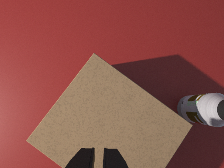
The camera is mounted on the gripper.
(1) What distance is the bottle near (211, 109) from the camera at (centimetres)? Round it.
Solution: 24
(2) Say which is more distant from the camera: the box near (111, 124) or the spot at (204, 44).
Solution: spot at (204, 44)
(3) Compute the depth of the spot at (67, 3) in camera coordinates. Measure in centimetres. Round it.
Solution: 35
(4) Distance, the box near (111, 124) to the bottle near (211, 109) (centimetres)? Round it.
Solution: 14
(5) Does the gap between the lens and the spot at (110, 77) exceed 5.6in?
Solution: yes
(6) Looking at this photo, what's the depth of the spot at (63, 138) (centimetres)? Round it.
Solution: 22
